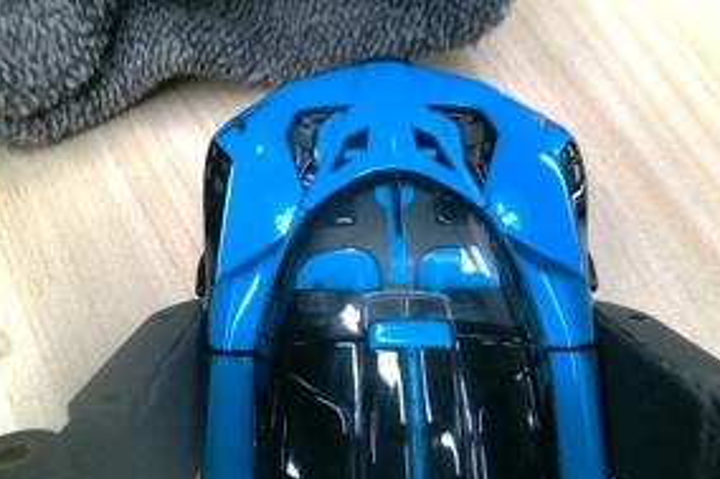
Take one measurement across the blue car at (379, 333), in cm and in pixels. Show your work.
Physical size ≈ 5.4 cm
Edge pixels: (206, 333), (594, 333)
Size in the image = 594 - 206 = 388 px
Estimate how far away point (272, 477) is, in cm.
7.1
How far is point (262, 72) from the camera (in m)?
0.125
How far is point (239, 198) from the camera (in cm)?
8.4
